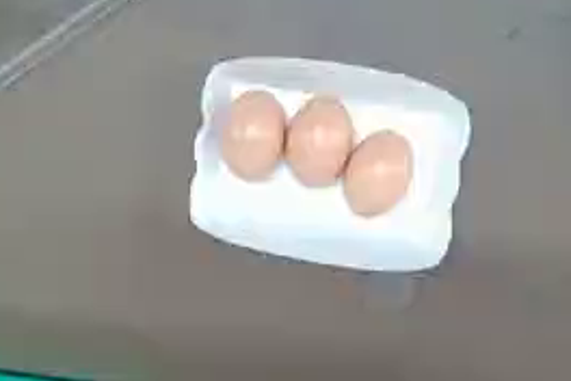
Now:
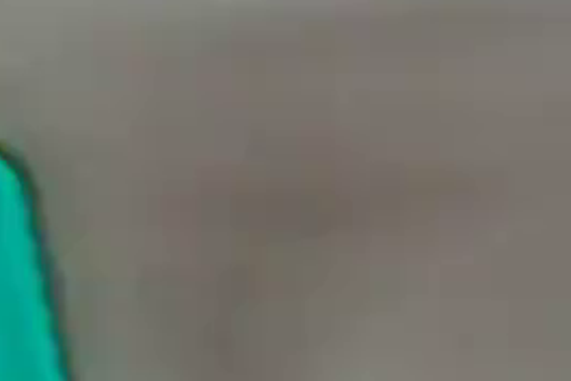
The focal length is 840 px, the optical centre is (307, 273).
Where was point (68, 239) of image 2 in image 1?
out of view
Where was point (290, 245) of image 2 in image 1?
out of view
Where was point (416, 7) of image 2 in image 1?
[545, 345]
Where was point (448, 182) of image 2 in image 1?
out of view
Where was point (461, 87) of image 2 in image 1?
out of view
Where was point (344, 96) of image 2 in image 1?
out of view
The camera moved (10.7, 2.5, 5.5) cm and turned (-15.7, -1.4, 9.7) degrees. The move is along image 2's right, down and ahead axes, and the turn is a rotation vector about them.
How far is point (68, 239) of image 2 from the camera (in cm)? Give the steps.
Same point in image 1: out of view, so can't triangulate
Estimated depth ≈ 59.5 cm
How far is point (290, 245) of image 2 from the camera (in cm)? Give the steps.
Same point in image 1: out of view, so can't triangulate
Estimated depth ≈ 59.8 cm
